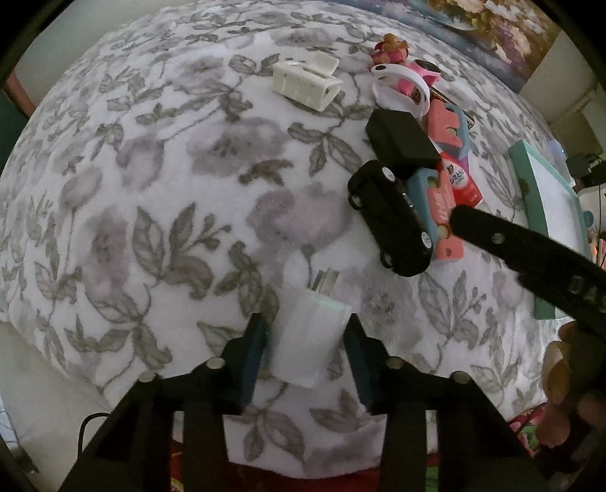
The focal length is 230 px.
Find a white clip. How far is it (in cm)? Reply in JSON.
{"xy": [305, 81], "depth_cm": 14.3}
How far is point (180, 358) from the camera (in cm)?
12.5
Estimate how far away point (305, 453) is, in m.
0.120
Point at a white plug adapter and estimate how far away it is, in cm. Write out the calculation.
Position in the image: (309, 339)
Endpoints: (277, 315), (341, 336)
Size in the image = sqrt((341 - 277)**2 + (336 - 315)**2) = 67 px
Physical size ~ 3.2 cm
Depth = focal length * physical size / size in the image = 230 * 3.2 / 67 = 11.0 cm
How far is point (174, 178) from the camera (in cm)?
14.5
